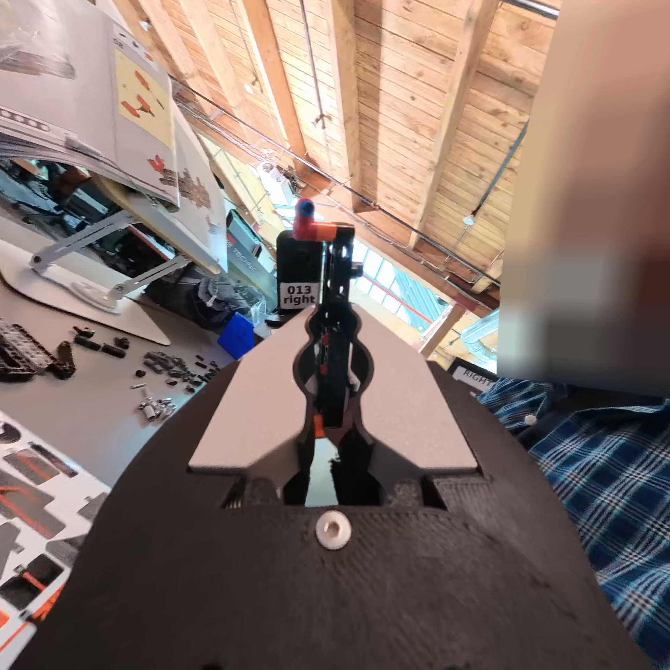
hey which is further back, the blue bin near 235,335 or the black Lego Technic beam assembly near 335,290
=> blue bin
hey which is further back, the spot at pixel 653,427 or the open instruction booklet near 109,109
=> open instruction booklet near 109,109
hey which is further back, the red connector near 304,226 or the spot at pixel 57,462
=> spot at pixel 57,462
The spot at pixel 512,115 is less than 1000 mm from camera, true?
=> No.
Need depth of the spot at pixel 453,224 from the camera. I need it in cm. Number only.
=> 390.6
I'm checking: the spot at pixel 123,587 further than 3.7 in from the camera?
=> No.
